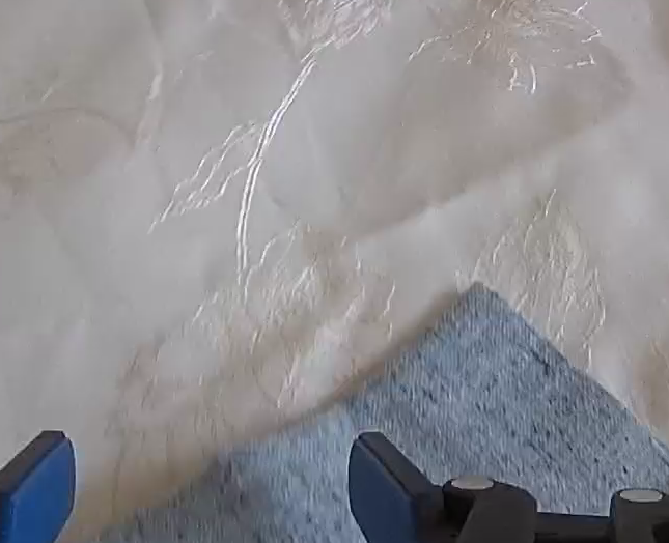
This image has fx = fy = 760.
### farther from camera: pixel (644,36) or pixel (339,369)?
pixel (644,36)

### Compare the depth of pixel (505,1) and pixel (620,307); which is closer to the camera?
pixel (620,307)

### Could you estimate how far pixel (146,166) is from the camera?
~10.9 inches

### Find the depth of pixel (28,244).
~10.2 inches

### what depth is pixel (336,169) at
~10.8 inches

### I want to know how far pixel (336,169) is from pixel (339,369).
~3.0 inches

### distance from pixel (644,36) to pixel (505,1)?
~2.5 inches

